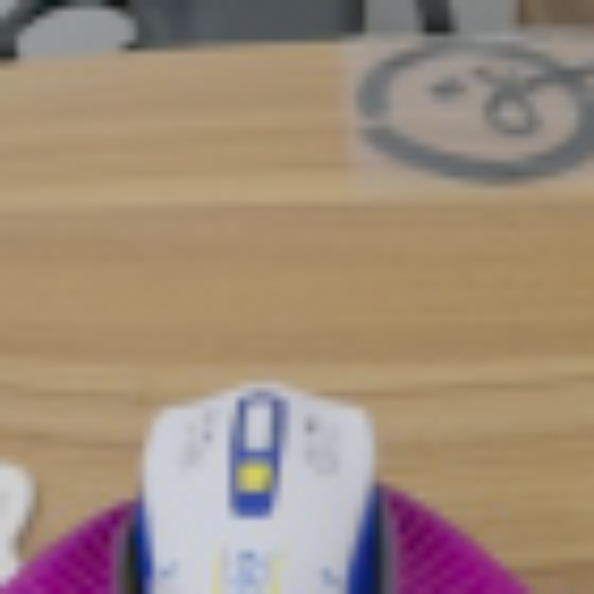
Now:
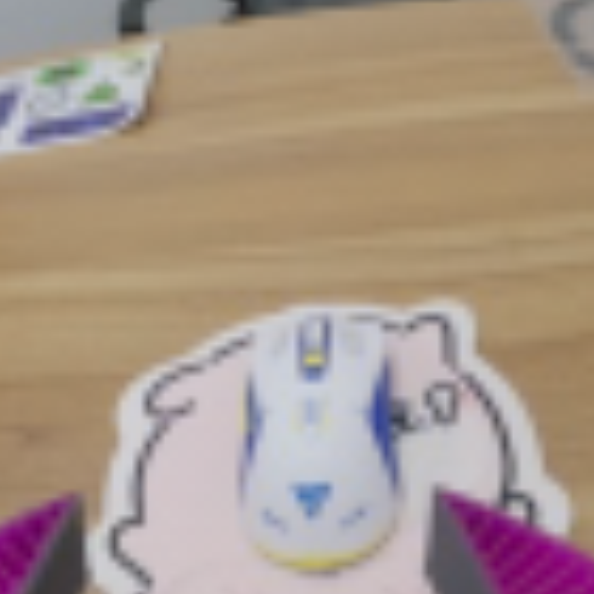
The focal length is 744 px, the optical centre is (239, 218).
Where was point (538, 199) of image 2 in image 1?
[210, 338]
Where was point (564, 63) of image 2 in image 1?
[351, 141]
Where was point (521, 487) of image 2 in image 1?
out of view
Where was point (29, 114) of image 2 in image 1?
out of view
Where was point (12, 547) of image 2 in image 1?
on the gripper
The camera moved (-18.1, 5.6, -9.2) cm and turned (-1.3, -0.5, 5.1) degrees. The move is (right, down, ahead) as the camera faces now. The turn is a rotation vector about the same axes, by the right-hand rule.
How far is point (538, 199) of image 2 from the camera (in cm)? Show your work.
Match in image 1: (210, 338)
Lens distortion: too large to triangulate
Estimated depth ≈ 41.2 cm
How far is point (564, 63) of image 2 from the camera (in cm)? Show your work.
Match in image 1: (351, 141)
Lens distortion: too large to triangulate
Estimated depth ≈ 51.8 cm
